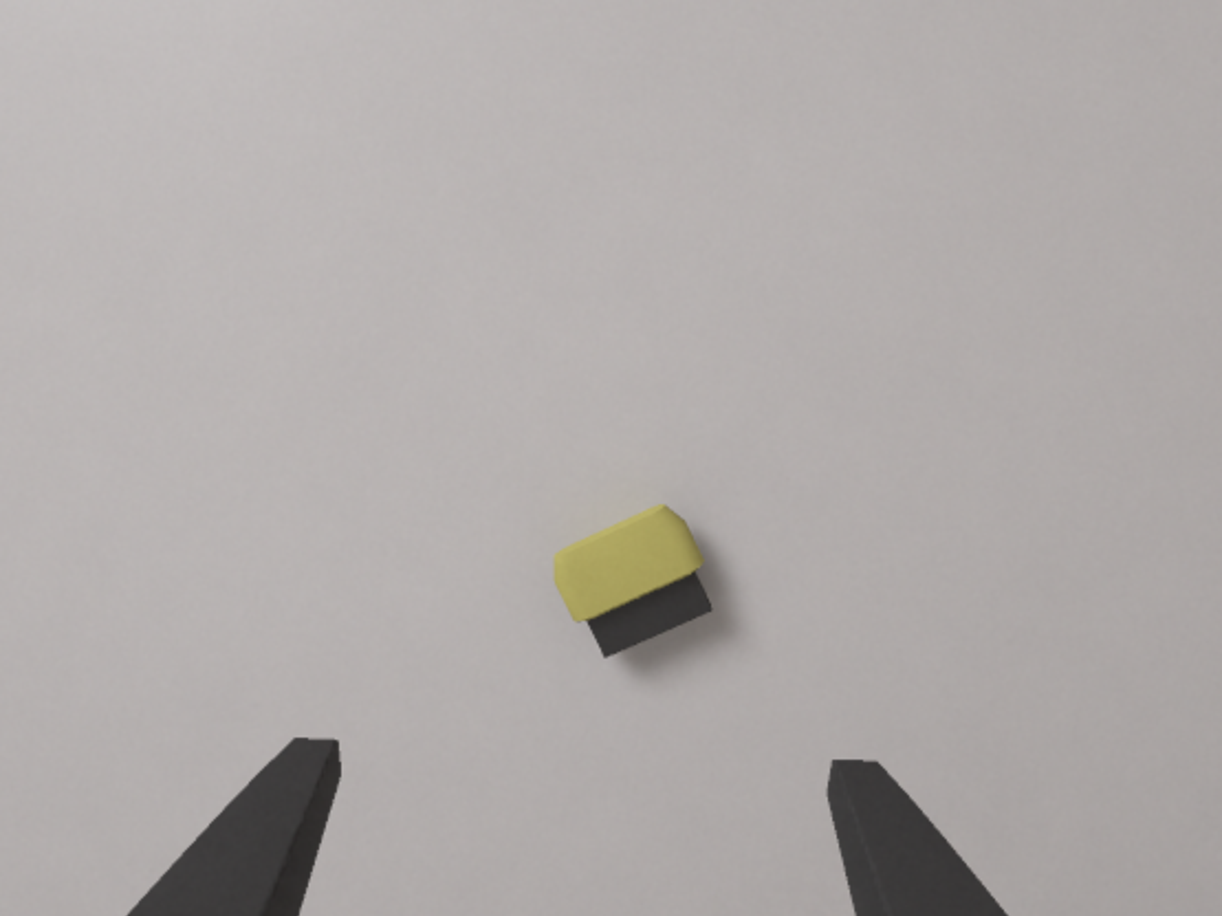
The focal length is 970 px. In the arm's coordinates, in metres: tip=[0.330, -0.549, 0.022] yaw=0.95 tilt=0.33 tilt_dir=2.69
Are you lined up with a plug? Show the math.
Plug: at (633, 580)
Spot straight below the gripper: (608, 610)
Gap right in the image ≈ 0.006 m
Gap up in the image ≈ 0.008 m
Image right, in the arm's axes = (cos(yaw), sin(yaw)) = (cos(0.95), sin(0.95)) = (0.582, 0.813)
Image up, in the arm's axes = (-sin(yaw), cos(yaw)) = (-0.813, 0.582)
Move = gap right × image right + gap up × image up = 0.006 × (0.582, 0.813) + 0.008 × (-0.813, 0.582) = (-0.003, 0.010) m
New position = tip + move = (0.330, -0.549) + (-0.003, 0.010) = (0.327, -0.539) m
Length of the move = √((-0.003)² + 0.010²) = 0.010 m
Lined up (within 0.02 m)? 0.010 < 0.02, so yes
